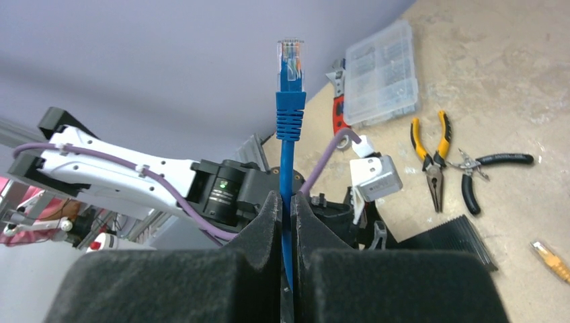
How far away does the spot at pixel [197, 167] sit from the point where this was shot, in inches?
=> Somewhere near 13.9 in.
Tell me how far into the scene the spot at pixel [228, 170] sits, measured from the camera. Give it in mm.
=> Roughly 349 mm from the viewpoint.
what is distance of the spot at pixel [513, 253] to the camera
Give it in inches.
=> About 13.3 in from the camera.
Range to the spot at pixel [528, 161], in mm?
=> About 360 mm from the camera.
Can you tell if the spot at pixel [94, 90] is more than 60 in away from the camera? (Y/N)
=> N
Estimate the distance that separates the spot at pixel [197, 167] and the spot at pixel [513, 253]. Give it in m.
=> That's roughly 0.387 m.
